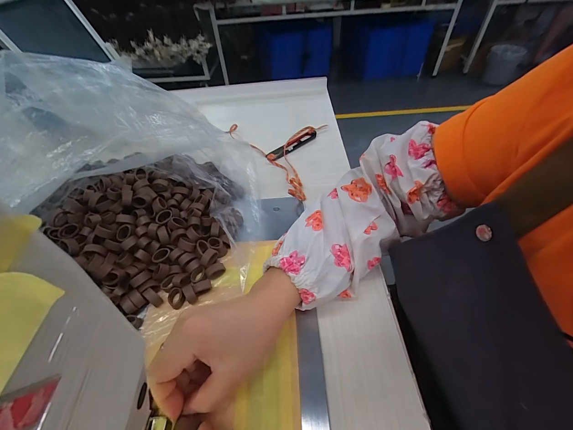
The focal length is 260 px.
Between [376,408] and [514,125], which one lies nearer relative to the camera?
[514,125]

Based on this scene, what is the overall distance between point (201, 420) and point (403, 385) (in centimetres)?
16.8

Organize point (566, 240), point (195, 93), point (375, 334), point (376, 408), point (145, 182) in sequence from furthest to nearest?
point (195, 93) → point (145, 182) → point (375, 334) → point (376, 408) → point (566, 240)

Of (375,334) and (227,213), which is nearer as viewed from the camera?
(375,334)

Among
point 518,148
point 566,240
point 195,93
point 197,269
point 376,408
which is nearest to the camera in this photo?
point 566,240

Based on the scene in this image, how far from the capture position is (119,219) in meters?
0.296

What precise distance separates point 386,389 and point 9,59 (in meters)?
0.491

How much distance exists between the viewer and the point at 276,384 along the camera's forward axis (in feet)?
0.736

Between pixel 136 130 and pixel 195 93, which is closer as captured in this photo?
pixel 136 130

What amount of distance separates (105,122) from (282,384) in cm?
37.0

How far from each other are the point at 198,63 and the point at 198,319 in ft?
8.528

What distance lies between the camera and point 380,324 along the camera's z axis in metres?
0.258

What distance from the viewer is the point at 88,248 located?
10.81 inches

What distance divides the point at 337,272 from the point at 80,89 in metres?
0.351

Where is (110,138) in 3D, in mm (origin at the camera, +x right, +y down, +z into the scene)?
(-239, -104, 355)

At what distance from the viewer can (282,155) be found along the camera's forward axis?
0.449m

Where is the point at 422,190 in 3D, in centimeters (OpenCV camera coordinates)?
(12.6, -2.3, 24.2)

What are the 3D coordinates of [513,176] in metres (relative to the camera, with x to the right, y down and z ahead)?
(0.163, -0.028, 0.187)

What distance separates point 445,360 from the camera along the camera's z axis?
0.215 m

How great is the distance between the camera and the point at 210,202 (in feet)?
1.105

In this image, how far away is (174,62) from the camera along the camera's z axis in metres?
2.194

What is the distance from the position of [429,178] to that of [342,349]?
0.579 feet

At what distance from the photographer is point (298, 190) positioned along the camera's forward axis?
0.384 meters
